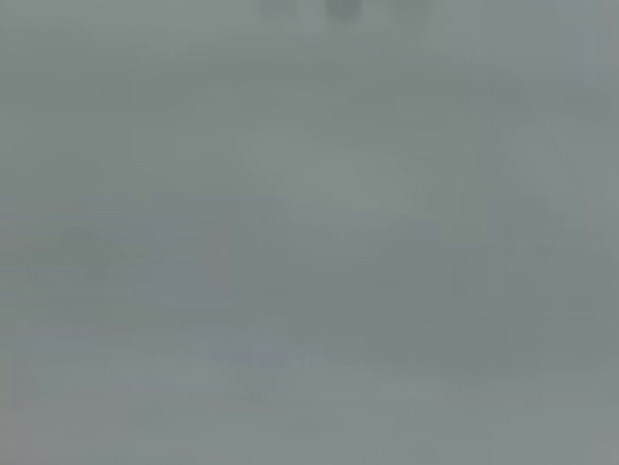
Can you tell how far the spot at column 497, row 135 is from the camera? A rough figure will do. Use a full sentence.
From the viewpoint of this photo, the spot at column 497, row 135 is 53 cm away.

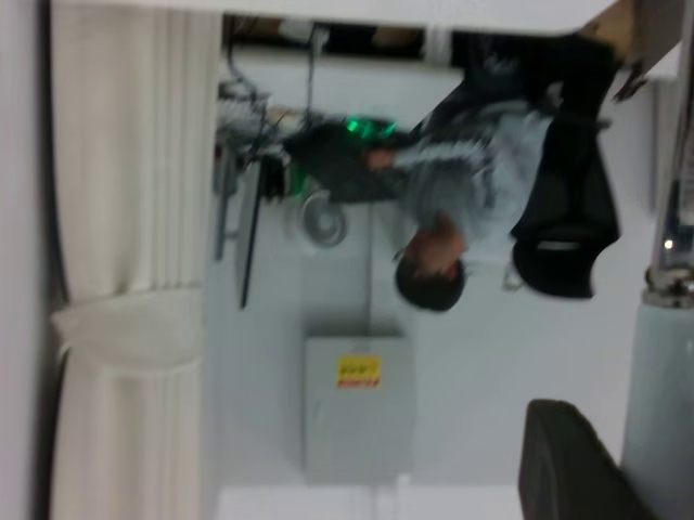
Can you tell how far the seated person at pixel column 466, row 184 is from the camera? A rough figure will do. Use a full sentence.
From the viewpoint of this photo, the seated person at pixel column 466, row 184 is 220 cm away.

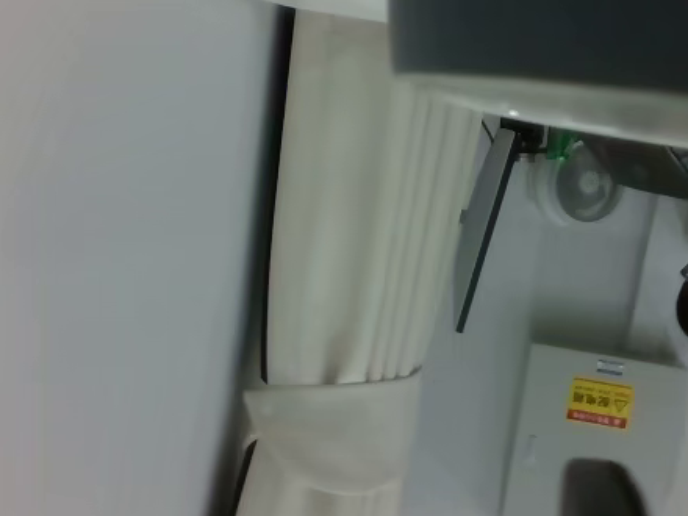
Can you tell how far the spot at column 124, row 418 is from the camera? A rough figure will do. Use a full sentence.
From the viewpoint of this photo, the spot at column 124, row 418 is 65 cm away.

